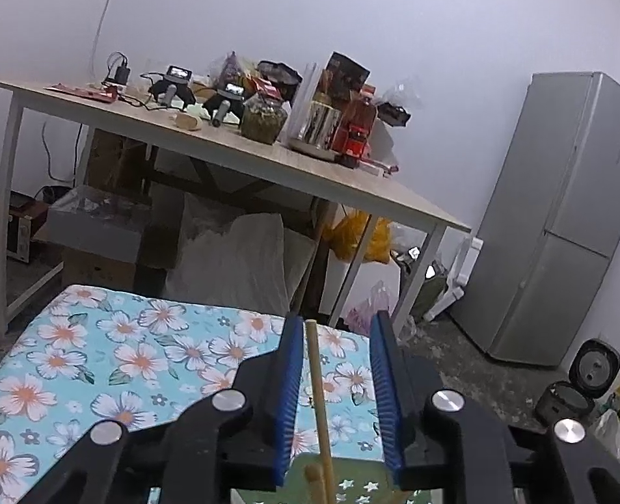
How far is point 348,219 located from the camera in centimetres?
195.5

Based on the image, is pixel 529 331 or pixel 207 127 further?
pixel 529 331

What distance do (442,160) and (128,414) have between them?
7.244 ft

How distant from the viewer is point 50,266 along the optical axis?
141.6 cm

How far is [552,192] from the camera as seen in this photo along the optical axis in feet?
5.785

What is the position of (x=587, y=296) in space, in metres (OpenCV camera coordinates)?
(1.601, 0.284, 1.915)

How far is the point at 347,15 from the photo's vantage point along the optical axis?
191.2 centimetres

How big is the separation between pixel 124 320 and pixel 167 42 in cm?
191.9

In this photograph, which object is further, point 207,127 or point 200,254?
point 200,254

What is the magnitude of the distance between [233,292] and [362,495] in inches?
48.02

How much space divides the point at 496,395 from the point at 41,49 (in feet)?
8.835

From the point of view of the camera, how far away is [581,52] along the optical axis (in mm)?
2028

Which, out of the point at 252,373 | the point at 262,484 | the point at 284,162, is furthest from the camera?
the point at 284,162

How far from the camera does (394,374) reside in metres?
0.089

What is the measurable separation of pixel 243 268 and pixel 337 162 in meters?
0.506

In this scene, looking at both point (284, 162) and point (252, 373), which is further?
point (284, 162)

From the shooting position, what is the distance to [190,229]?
4.336 ft

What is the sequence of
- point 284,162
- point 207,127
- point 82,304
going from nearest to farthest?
point 82,304 < point 284,162 < point 207,127

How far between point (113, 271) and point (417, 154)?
1.747 m

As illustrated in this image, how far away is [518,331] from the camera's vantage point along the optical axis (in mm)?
1909

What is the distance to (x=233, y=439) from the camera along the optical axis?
0.247ft

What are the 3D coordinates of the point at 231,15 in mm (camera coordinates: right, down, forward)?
(-443, -1266, 1866)

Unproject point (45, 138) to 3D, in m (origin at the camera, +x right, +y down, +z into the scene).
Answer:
(-1.398, -0.567, 1.704)
